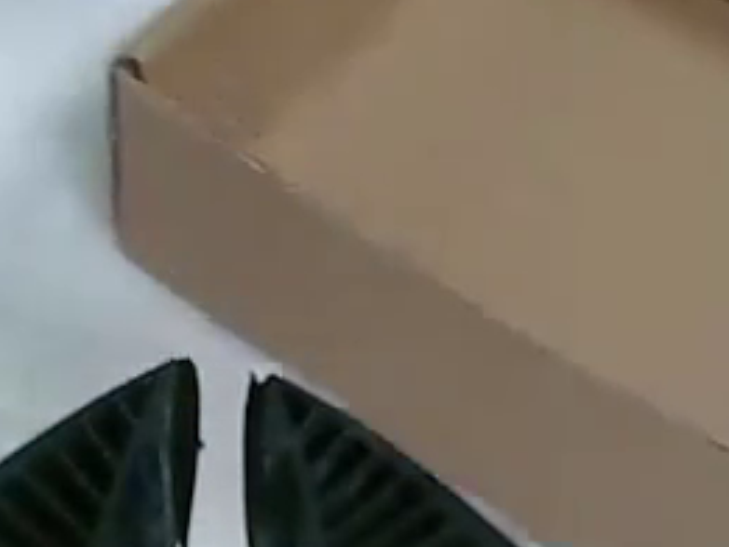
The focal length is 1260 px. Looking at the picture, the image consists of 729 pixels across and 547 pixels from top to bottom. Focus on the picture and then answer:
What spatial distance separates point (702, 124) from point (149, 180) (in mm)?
152

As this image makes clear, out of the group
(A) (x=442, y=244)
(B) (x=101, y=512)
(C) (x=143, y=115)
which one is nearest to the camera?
(B) (x=101, y=512)

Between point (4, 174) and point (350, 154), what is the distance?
7.9 cm

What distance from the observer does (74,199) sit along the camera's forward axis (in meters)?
0.264

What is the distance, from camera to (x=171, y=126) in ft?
0.720

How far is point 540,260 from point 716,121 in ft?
0.239

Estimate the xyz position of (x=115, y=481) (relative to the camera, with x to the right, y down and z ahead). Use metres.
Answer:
(-0.024, 0.020, 0.119)

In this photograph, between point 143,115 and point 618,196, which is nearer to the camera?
point 143,115

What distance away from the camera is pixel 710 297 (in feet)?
0.933

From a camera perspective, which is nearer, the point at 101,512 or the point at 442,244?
the point at 101,512

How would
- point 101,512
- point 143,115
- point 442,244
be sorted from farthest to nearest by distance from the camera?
point 442,244, point 143,115, point 101,512

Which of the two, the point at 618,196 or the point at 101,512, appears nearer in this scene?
the point at 101,512

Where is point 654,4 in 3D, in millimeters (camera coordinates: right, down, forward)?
(78, -73, 345)

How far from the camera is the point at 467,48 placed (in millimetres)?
322

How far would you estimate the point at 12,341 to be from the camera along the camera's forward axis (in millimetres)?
240

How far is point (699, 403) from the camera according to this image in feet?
0.870

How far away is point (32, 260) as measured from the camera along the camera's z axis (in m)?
0.253

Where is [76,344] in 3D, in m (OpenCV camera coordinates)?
(-0.056, 0.014, 0.243)

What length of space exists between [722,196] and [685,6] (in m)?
0.068

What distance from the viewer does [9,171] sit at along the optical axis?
265 mm

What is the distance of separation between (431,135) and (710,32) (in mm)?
92

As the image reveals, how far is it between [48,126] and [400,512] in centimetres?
18.3

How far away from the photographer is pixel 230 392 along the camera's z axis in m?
0.246
